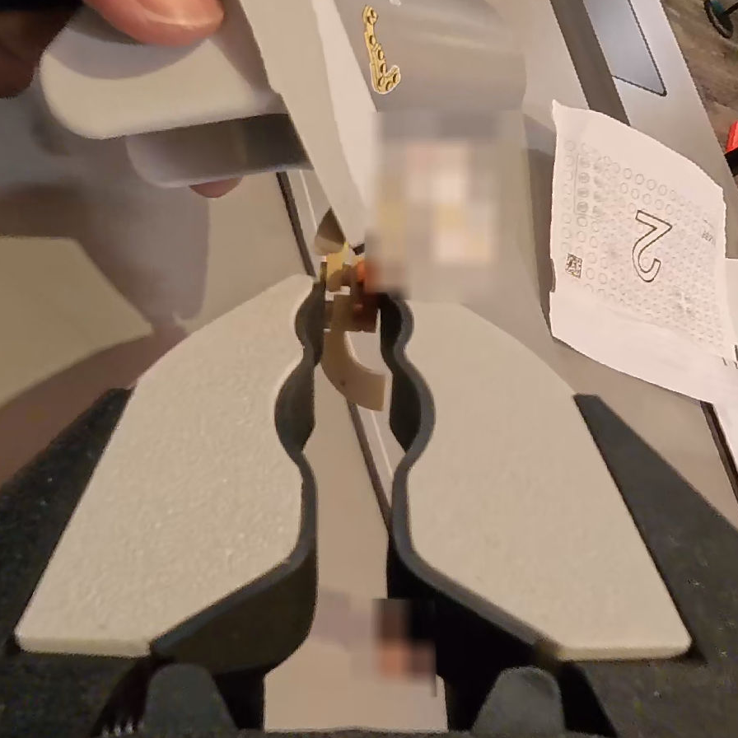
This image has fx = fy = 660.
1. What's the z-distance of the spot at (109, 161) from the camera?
The spot at (109, 161) sits about 20.9 cm away.
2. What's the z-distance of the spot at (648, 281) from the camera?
The spot at (648, 281) sits about 38.5 cm away.
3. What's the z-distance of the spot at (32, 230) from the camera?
The spot at (32, 230) sits about 18.8 cm away.
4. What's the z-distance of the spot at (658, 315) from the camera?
The spot at (658, 315) sits about 38.1 cm away.
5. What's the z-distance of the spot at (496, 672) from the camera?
The spot at (496, 672) sits about 7.1 cm away.
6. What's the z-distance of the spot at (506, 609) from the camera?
The spot at (506, 609) sits about 6.9 cm away.
